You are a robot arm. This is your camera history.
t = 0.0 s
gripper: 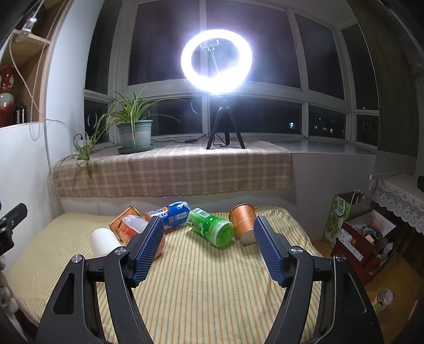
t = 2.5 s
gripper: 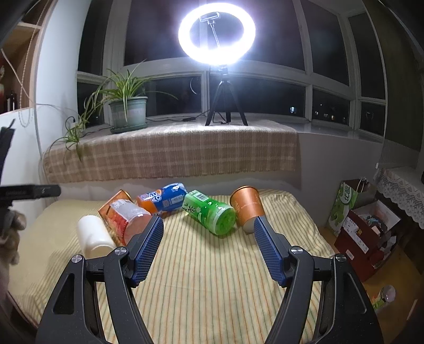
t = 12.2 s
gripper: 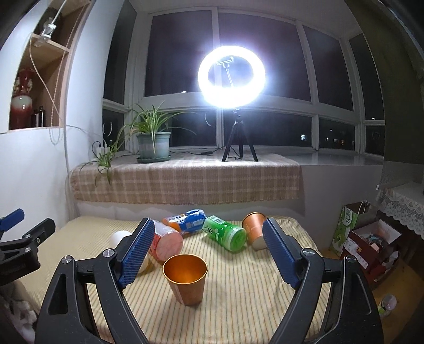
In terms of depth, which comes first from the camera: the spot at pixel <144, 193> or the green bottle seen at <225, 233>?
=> In the comparison between the spot at pixel <144, 193> and the green bottle seen at <225, 233>, the closer to the camera is the green bottle seen at <225, 233>.
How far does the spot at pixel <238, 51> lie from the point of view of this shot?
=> The distance between the lens and the spot at pixel <238, 51> is 486 millimeters.
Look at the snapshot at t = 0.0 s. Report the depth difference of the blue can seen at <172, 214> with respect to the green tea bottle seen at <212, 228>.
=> Along the optical axis, the blue can seen at <172, 214> is offset behind the green tea bottle seen at <212, 228> by 70 millimeters.
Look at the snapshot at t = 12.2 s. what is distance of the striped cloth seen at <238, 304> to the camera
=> From where the picture was taken, the striped cloth seen at <238, 304> is about 219 millimeters away.
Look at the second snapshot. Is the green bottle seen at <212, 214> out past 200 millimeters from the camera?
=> Yes
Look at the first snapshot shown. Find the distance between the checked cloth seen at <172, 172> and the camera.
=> The estimated depth of the checked cloth seen at <172, 172> from the camera is 481 millimeters.
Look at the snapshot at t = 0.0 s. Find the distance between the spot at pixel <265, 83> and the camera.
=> The scene depth at the spot at pixel <265, 83> is 1127 millimeters.
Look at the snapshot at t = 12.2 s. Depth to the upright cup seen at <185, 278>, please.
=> Seen from the camera, the upright cup seen at <185, 278> lies at a depth of 255 millimeters.
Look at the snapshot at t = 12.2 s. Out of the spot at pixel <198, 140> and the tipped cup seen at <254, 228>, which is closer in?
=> Weighing the spot at pixel <198, 140> against the tipped cup seen at <254, 228> for camera distance, the nearer is the tipped cup seen at <254, 228>.
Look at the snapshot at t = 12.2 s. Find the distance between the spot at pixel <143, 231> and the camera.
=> The camera sees the spot at pixel <143, 231> at a depth of 98 millimeters.
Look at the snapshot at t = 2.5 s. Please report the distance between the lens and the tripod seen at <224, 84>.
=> The camera is separated from the tripod seen at <224, 84> by 448 millimeters.
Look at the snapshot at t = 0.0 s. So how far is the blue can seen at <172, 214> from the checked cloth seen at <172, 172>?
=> The blue can seen at <172, 214> and the checked cloth seen at <172, 172> are 131 millimeters apart.
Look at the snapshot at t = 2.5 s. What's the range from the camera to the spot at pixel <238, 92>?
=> The estimated depth of the spot at pixel <238, 92> from the camera is 1095 millimeters.
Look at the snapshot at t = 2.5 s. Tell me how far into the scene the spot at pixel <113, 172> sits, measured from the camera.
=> The z-distance from the camera to the spot at pixel <113, 172> is 437 millimeters.
